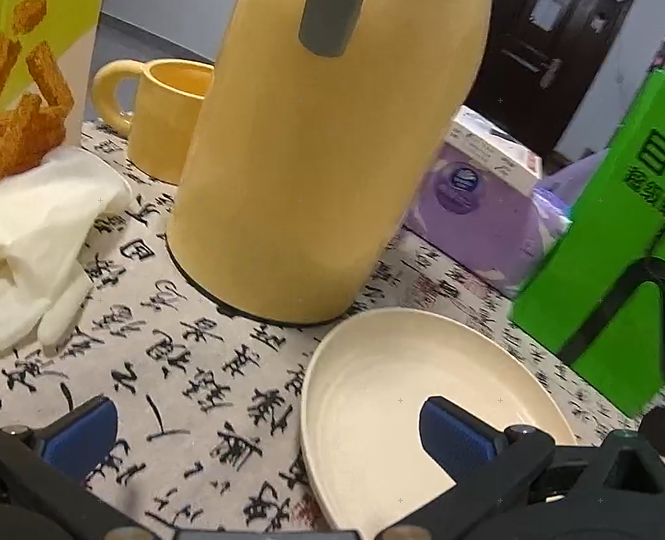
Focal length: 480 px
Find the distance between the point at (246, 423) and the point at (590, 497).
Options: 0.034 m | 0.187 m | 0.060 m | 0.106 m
0.187 m
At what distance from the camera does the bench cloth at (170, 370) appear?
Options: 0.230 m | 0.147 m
0.230 m
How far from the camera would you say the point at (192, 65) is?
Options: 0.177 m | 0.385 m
0.385 m
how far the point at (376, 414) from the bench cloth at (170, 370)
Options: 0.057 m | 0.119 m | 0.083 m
0.119 m
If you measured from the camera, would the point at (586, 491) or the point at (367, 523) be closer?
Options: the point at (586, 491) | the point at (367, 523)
the point at (586, 491)
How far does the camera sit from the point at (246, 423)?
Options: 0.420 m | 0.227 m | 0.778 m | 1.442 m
0.227 m
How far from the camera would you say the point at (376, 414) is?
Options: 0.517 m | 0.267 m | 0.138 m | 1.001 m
0.267 m
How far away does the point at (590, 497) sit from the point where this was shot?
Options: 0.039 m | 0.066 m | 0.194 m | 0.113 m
0.066 m
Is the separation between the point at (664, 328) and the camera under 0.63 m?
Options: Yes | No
Yes
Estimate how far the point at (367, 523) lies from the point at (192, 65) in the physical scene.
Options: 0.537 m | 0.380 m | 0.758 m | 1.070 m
0.380 m
